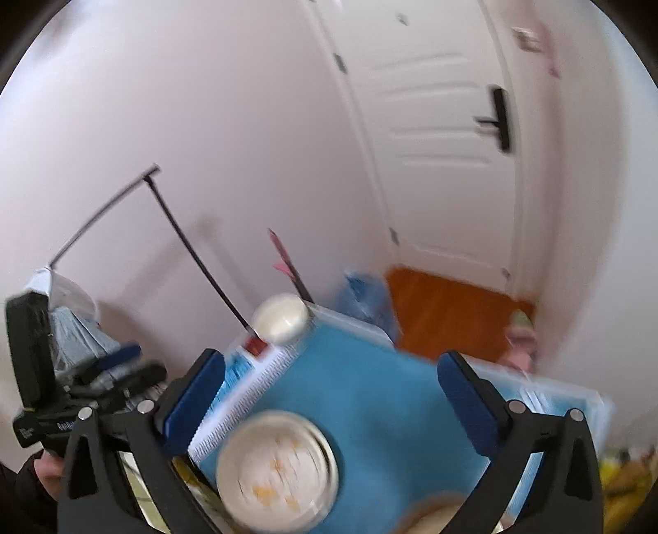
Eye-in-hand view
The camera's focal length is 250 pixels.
Prompt: At what distance from the camera does the point at (382, 209) appear, in centimeters? Return JSON.
Response: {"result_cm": 135.8}

Prompt: Say which is more distant from the camera: the point at (530, 176) or the point at (419, 187). Return JSON.
Response: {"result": "point at (419, 187)"}

Prompt: I'm checking: the point at (168, 267) further than 42 cm from the camera? Return JSON.
Response: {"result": true}

Prompt: is the point at (469, 464) nearer to camera compared to the point at (521, 140)
Return JSON.
Response: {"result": true}

Prompt: Where along the depth axis is the point at (213, 449), counting from the camera, in centimeters? Return JSON.
Response: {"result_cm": 33.6}

Prompt: how far away is the point at (469, 464) from the point at (168, 267)
Report lengths in centimeters. Return JSON.
Response: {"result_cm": 85.9}

